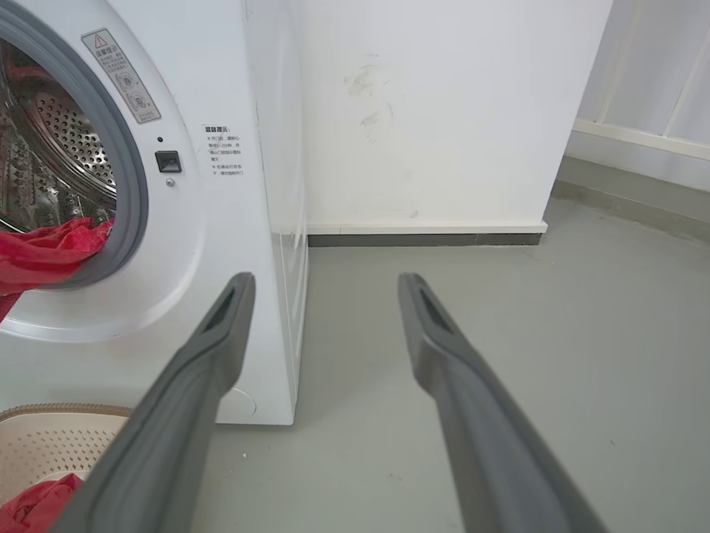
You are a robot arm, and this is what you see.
Q1. I'd like to know which is nearer the camera: the point at (25,297) or the point at (565,239).
A1. the point at (25,297)

Q2. Which of these is closer to the viewer: the point at (186,284) or the point at (228,428)?
A2. the point at (186,284)

Q3. How far is the point at (25,297) from the point at (228,428) (mm)?
A3. 372 millimeters

Q4. Could you estimate how far the point at (275,178) is from the camera (mm)?
A4. 420 millimeters

Q5. The point at (408,389) — depth (mm)?
A5. 711 millimeters

Q6. What's the camera's distance to the point at (491,205) (mm)?
A6. 1038 millimeters

Q7. Roughly how far is the point at (186,284) from the point at (565,239) in the actual scene (mm)?
A7. 1120 millimeters

